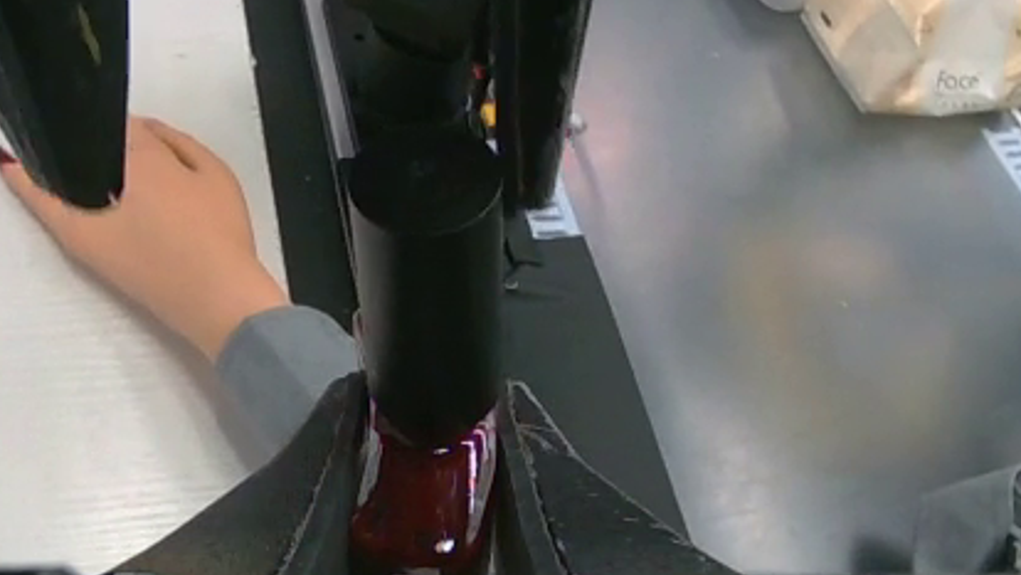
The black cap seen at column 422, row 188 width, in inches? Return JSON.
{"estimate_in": 0.6}
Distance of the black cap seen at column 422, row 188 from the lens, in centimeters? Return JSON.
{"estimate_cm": 9.2}
